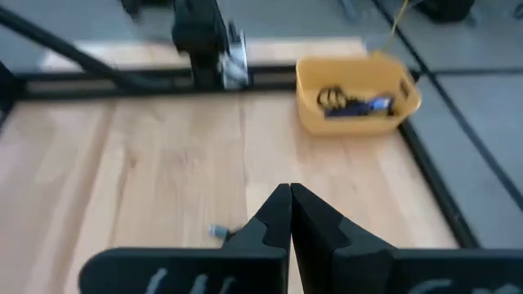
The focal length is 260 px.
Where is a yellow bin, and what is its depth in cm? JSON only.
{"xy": [369, 77], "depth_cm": 50.6}
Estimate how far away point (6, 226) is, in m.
0.360
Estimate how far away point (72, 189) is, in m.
0.395
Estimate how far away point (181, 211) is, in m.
0.383
